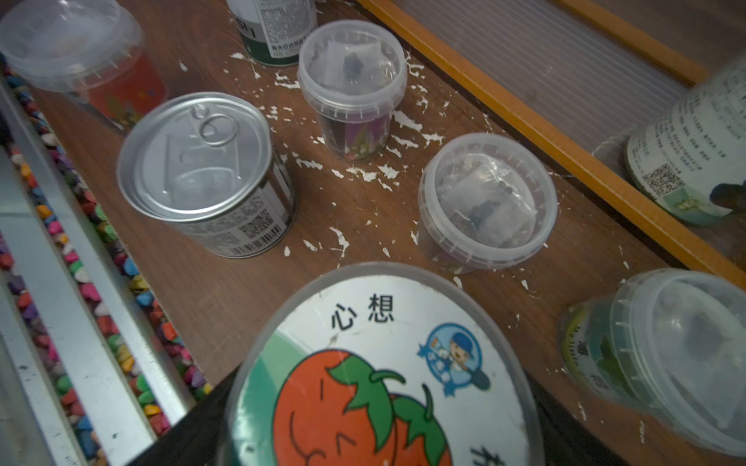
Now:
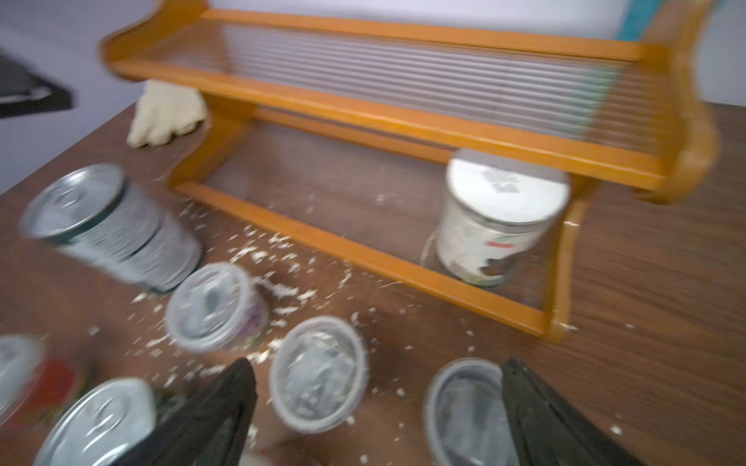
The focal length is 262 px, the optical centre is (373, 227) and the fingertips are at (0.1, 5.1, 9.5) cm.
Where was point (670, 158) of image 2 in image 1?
out of view
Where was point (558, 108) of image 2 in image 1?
out of view
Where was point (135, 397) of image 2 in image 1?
[248, 124]
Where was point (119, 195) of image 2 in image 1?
out of view
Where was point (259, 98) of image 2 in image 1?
out of view
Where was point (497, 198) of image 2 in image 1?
out of view
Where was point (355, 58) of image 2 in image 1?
out of view
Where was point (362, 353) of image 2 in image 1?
[555, 207]
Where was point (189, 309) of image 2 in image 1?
[326, 61]
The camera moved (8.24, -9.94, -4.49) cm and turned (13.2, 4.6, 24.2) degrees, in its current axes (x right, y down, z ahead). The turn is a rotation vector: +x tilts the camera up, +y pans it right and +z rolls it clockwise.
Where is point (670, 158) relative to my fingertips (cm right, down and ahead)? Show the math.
Same point in image 1: out of view, so can't triangulate
Estimated depth ≈ 14.1 cm
Right of the camera ≈ 16.0 cm
Down from the camera ≈ -3.5 cm
From the fingertips = (right, down, depth) − fingertips = (16.0, -3.5, 14.1) − (0.1, 5.1, 9.5) = (15.9, -8.6, 4.6) cm
If I closed now, would that point be between the fingertips? no
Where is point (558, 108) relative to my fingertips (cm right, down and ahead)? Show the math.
Same point in image 1: out of view, so can't triangulate
Estimated depth ≈ 18.2 cm
Right of the camera ≈ 12.9 cm
Down from the camera ≈ -7.7 cm
From the fingertips = (right, down, depth) − fingertips = (12.9, -7.7, 18.2) − (0.1, 5.1, 9.5) = (12.8, -12.8, 8.7) cm
If I closed now, would that point be between the fingertips? no
